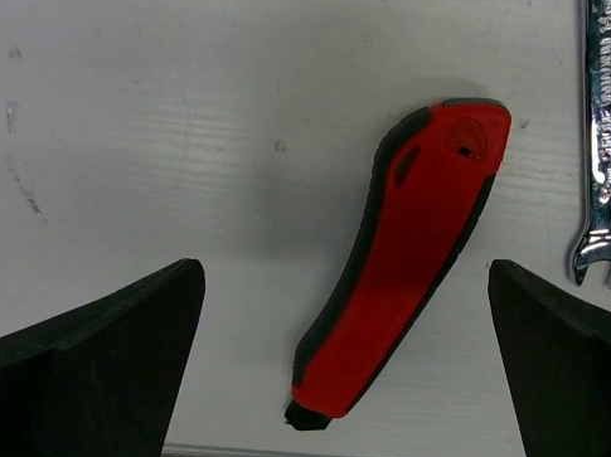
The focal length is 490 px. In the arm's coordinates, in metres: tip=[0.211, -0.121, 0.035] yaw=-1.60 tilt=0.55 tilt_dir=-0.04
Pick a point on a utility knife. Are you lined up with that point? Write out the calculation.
Utility knife: pixel (413, 238)
Where the gripper would land: (348, 226)
Offset right in the image ≈ 0.023 m
Offset up in the image ≈ 0.002 m
Image right, in the arm's axes = (cos(yaw), sin(yaw)) = (cos(-1.60), sin(-1.60)) = (-0.029, -1.000)
Image up, in the arm's axes = (-sin(yaw), cos(yaw)) = (1.000, -0.029)
Move = offset right · image right + offset up · image up = 0.023 · (-0.029, -1.000) + 0.002 · (1.000, -0.029) = (0.001, -0.023) m
Goal = tip + move = (0.211, -0.121) + (0.001, -0.023) = (0.212, -0.144) m
Distance to move = √(0.001² + (-0.023)²) = 0.023 m
Lined up (within 0.02 m)? 0.023 ≥ 0.02, so no
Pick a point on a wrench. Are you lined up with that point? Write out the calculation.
Wrench: pixel (602, 96)
Where the gripper would land: (348, 226)
Offset right in the image ≈ 0.088 m
Offset up in the image ≈ 0.048 m
Image right, in the arm's axes = (cos(yaw), sin(yaw)) = (cos(-1.60), sin(-1.60)) = (-0.029, -1.000)
Image up, in the arm's axes = (-sin(yaw), cos(yaw)) = (1.000, -0.029)
Move = offset right · image right + offset up · image up = 0.088 · (-0.029, -1.000) + 0.048 · (1.000, -0.029) = (0.045, -0.089) m
Goal = tip + move = (0.211, -0.121) + (0.045, -0.089) = (0.256, -0.210) m
Distance to move = √(0.045² + (-0.089)²) = 0.100 m
Lined up (within 0.02 m)? 0.100 ≥ 0.02, so no
